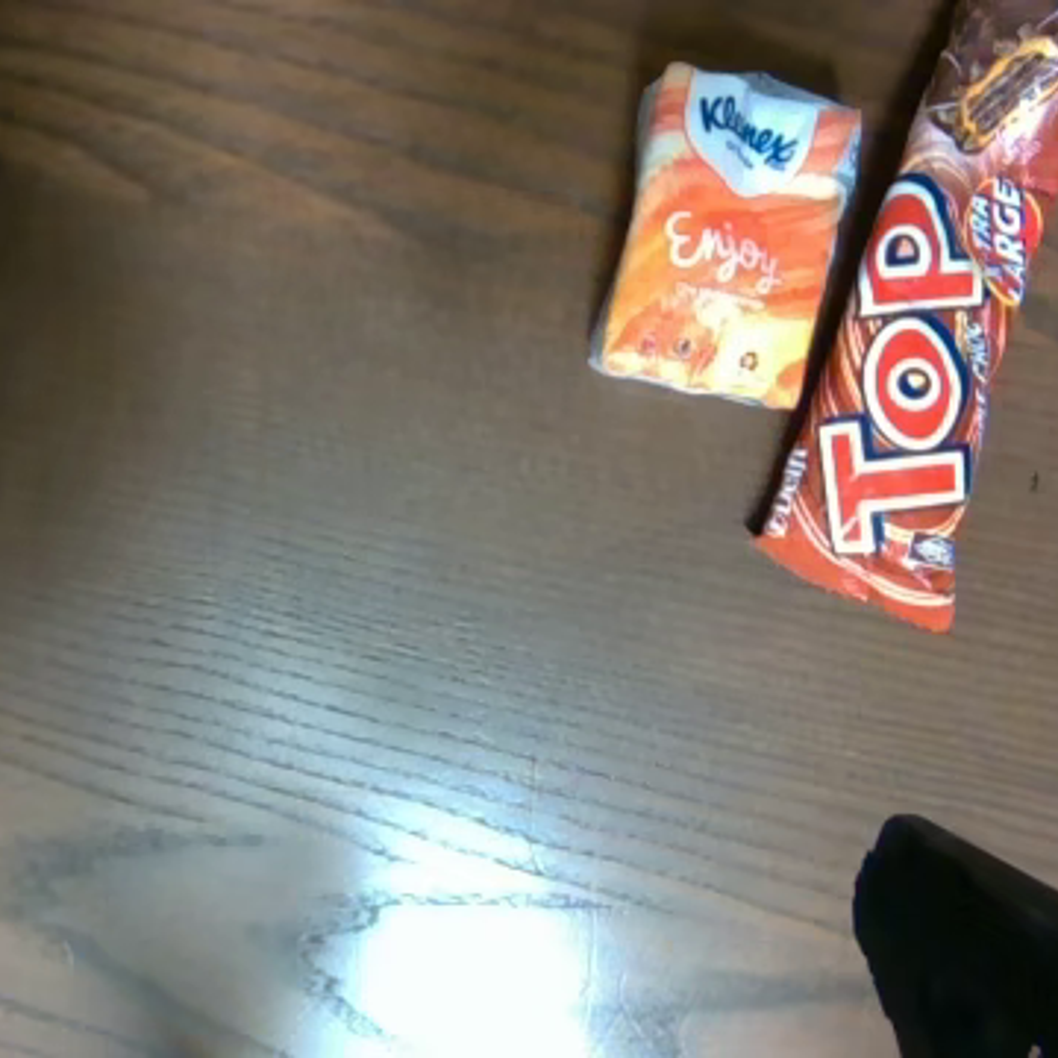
Any idea how wide the orange packet at <747, 142> is in cm? A rough figure will do. Spell it out.
Answer: Five centimetres.
Please, the length of the orange packet at <747, 142> in cm? A rough figure will do. Spell it out.
Answer: Eight centimetres.
